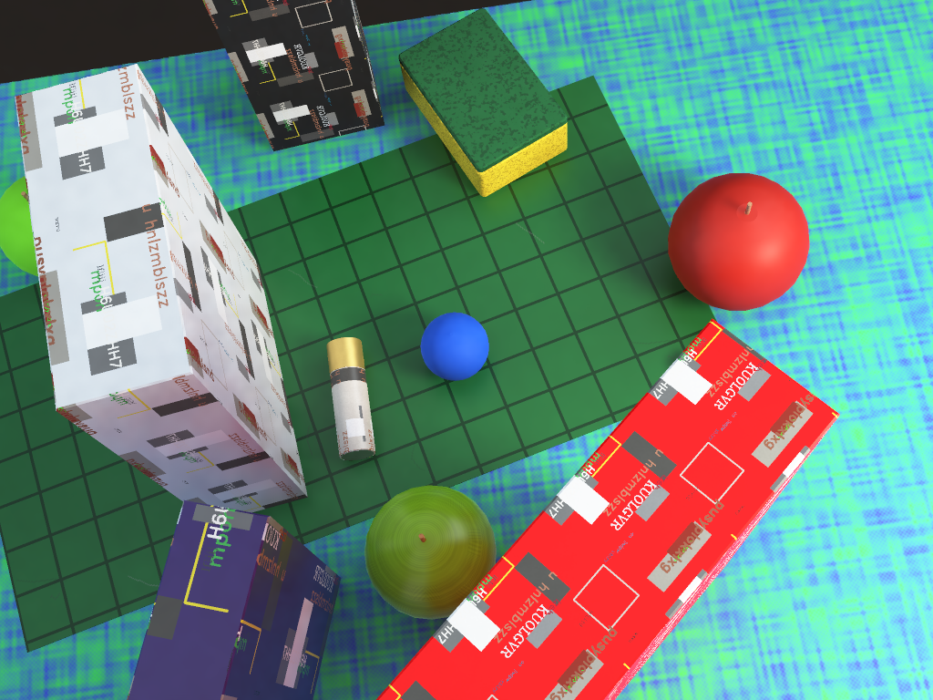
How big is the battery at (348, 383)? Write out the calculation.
True size: about 7.3 cm
Endpoints: (343, 337), (358, 459)
Size in the image = sqrt((358 - 343)^2 + (459 - 337)^2) = 123 px
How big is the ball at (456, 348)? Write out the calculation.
True size: about 3.9 cm
Endpoints: (430, 322), (478, 370)
Size in the image = sqrt((478 - 430)^2 + (370 - 322)^2) = 68 px
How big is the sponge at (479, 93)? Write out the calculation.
True size: about 10.5 cm
Endpoints: (437, 33), (532, 167)
Size in the image = sqrt((532 - 437)^2 + (167 - 33)^2) = 164 px
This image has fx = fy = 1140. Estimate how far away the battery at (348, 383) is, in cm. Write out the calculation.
Distance = focal length * true size / size in the image = 1140 * 7.3 / 123 = 67.7 cm
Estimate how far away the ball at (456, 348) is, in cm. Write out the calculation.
Distance = focal length * true size / size in the image = 1140 * 3.9 / 68 = 65.4 cm
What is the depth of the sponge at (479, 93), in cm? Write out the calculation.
Distance = focal length * true size / size in the image = 1140 * 10.5 / 164 = 73.0 cm
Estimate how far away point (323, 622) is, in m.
0.620
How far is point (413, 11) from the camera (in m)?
1.213
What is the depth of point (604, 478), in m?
0.366
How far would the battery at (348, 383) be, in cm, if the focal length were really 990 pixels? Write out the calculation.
Distance = focal length * true size / size in the image = 990 * 7.3 / 123 = 58.8 cm
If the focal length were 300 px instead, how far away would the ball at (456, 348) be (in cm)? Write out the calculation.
Distance = focal length * true size / size in the image = 300 * 3.9 / 68 = 17.2 cm
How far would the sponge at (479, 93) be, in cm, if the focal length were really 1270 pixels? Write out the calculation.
Distance = focal length * true size / size in the image = 1270 * 10.5 / 164 = 81.3 cm
